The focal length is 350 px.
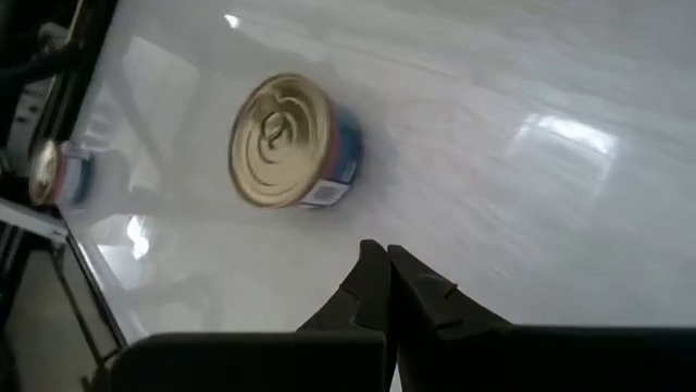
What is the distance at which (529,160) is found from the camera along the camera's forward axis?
0.178 metres

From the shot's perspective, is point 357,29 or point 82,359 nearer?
point 357,29

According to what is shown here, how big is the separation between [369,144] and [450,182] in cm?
6.3

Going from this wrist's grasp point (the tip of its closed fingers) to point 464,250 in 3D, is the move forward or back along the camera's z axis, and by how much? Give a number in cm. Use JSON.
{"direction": "forward", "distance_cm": 8.1}

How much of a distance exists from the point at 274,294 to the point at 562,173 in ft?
0.673

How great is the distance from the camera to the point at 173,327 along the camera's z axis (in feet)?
1.089

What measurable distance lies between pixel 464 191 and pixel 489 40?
0.086 metres

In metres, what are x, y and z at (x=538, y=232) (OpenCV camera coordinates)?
(0.091, 0.017, 0.171)

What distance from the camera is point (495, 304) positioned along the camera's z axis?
6.99 inches

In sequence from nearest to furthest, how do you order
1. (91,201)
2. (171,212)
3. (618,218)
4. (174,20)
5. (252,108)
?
(618,218)
(252,108)
(171,212)
(174,20)
(91,201)

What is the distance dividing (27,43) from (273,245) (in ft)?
2.267

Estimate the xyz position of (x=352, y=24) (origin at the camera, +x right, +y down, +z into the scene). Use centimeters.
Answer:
(0.0, -12.6, 25.6)

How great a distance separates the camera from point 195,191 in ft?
1.119

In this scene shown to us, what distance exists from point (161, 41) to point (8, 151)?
46.3cm

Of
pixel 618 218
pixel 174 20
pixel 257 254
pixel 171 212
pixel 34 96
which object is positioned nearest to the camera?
pixel 618 218

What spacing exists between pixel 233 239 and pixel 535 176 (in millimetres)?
235

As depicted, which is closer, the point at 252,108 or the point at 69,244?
the point at 252,108

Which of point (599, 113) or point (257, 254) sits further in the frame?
point (257, 254)

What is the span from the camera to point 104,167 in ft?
1.533

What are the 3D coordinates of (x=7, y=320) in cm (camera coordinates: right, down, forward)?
(-60.8, 21.6, 61.2)

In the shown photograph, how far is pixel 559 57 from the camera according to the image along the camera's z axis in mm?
176

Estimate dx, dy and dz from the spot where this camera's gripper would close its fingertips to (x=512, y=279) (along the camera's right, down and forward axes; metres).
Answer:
(0.069, 0.022, 0.066)

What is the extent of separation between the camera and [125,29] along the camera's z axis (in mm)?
491

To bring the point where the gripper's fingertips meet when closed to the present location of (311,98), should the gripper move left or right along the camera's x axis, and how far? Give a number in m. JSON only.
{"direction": "left", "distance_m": 0.036}

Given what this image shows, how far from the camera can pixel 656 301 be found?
144 mm

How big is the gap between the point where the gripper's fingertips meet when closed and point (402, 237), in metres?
0.104

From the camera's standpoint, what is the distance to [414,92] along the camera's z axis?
0.220m
